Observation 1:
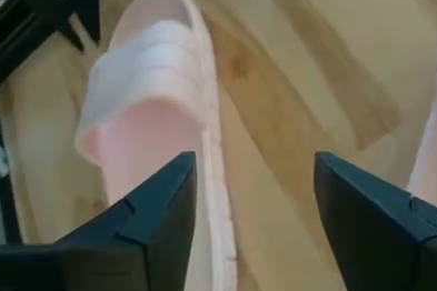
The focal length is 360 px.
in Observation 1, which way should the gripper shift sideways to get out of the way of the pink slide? Right
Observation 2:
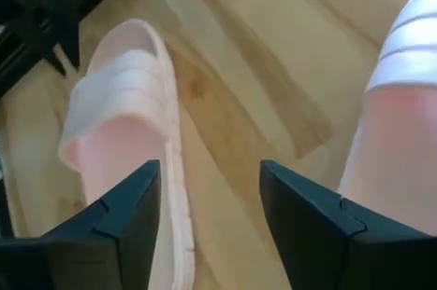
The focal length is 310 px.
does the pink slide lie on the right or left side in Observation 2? Left
